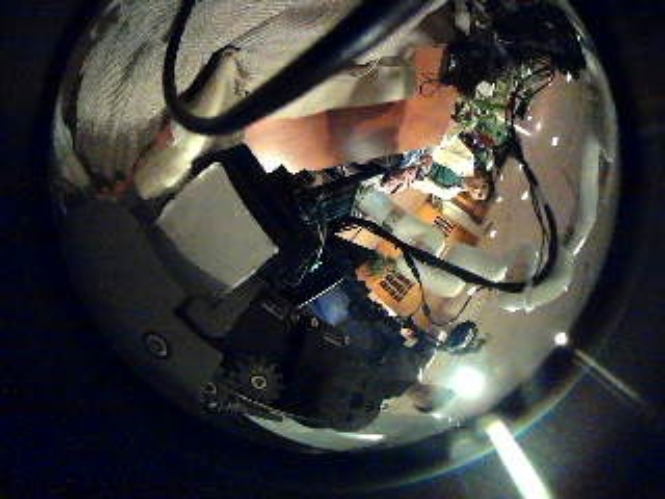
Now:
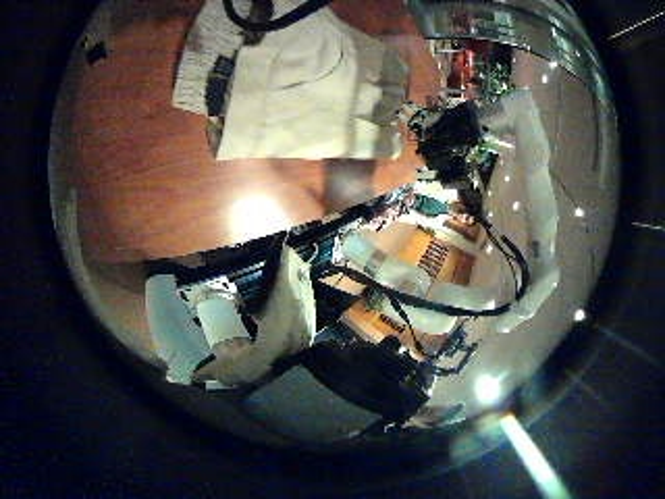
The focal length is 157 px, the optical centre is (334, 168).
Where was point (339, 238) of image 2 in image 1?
[360, 192]
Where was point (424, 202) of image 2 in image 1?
[440, 172]
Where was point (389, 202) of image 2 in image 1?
[406, 166]
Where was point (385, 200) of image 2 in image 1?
[402, 163]
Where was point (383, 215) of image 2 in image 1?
[399, 177]
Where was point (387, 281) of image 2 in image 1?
[403, 237]
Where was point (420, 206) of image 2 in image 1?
[435, 176]
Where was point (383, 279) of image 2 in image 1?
[400, 234]
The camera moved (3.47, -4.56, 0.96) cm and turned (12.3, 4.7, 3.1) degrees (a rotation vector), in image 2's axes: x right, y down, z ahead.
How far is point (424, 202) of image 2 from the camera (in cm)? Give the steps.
Same point in image 1: (440, 172)
Lens distortion: too large to triangulate
Estimated depth ≈ 116.7 cm
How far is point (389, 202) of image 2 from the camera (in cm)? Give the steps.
Same point in image 1: (406, 166)
Lens distortion: small
Corrected for the turn = (406, 166) rotated by (-12.3, -4.7, -3.1) degrees = (393, 196)
Parallax in y = 196 - 202 = -6 px, too small to triangulate
Estimated depth ≈ 95.3 cm
